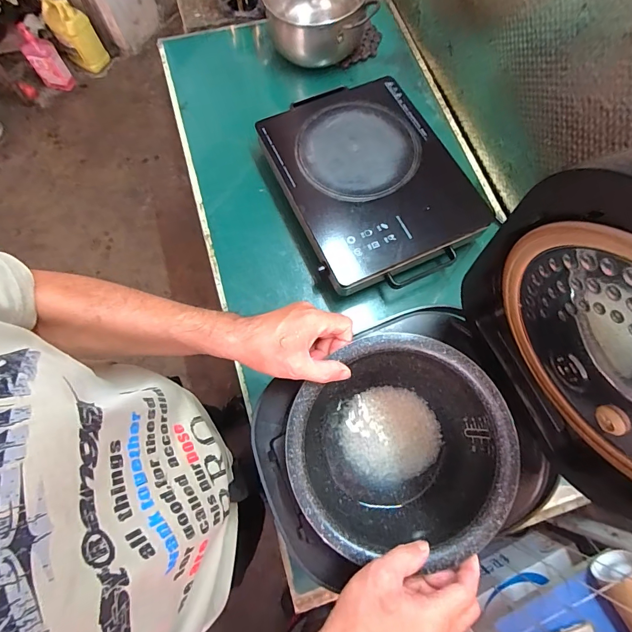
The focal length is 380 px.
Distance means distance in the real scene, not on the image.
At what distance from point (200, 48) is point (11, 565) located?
1.13 metres

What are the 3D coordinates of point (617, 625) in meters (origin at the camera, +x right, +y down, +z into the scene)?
(0.419, 0.428, 0.520)

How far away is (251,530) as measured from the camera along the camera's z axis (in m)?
0.69

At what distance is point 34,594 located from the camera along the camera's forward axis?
19.2 cm

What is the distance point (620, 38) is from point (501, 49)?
0.25 metres

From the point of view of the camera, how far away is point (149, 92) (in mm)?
1960

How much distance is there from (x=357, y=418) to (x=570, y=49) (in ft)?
2.02

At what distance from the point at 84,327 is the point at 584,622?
0.79m

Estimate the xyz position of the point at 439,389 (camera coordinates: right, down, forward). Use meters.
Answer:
(0.163, 0.096, 0.493)

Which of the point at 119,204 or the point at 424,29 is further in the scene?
the point at 119,204

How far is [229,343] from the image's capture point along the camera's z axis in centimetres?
38.2

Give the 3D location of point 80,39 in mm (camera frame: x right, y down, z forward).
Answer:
(-1166, -1372, 1861)

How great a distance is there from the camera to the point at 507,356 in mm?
448

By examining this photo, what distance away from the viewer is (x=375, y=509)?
0.47 meters

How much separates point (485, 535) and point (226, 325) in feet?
1.08

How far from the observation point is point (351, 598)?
12.75 inches

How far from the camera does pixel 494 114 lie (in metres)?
0.76

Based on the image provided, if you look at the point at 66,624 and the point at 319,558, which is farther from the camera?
the point at 319,558

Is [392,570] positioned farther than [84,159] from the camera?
No

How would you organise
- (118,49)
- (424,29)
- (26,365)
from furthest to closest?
(118,49) → (424,29) → (26,365)

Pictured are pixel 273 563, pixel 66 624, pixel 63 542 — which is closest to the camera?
pixel 66 624

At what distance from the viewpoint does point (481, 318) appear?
1.463ft

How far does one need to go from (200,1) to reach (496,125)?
842 millimetres
